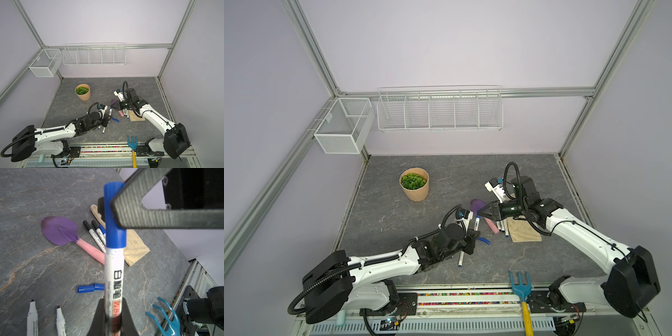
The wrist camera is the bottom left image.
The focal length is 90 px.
camera range to the pen near 114,269: 2.4 inches.
camera range to the trowel near 59,230: 8.8 inches.
camera range to the cloth near 135,249: 13.3 inches.
camera range to point 52,284: 7.6 inches.
camera range to point 57,262: 8.4 inches.
